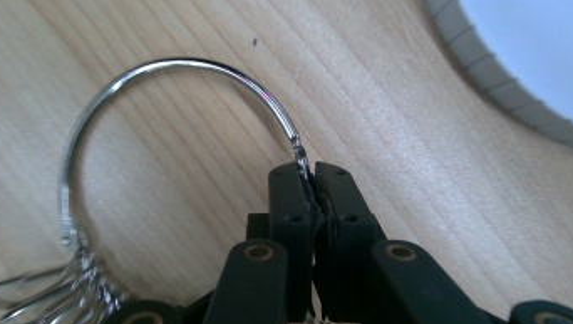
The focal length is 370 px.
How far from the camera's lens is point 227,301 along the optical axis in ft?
0.187

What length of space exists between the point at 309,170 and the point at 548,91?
0.248 ft

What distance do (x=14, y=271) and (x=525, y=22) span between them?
0.188 meters

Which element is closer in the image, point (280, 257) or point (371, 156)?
point (280, 257)

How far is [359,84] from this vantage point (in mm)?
125

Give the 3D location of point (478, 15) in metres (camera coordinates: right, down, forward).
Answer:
(0.057, -0.044, 0.111)

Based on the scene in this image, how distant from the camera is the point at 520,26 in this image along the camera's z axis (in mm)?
112

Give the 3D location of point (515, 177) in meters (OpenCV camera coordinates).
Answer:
(0.077, 0.005, 0.125)

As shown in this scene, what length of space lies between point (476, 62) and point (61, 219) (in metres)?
0.149

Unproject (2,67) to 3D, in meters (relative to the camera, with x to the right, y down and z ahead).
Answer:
(-0.100, -0.033, 0.125)

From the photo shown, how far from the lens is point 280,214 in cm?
7.8

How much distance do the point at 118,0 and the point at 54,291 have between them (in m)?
0.104

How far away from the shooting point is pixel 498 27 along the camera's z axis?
4.39 inches

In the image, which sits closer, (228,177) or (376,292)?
(376,292)

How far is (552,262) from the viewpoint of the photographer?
125 millimetres

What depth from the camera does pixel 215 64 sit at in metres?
0.124

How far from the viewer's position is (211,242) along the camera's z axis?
0.125 m

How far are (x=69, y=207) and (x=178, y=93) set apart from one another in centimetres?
5.6

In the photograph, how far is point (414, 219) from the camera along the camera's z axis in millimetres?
125

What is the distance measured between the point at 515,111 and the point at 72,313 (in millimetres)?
167

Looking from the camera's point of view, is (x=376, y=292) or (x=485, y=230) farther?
(x=485, y=230)
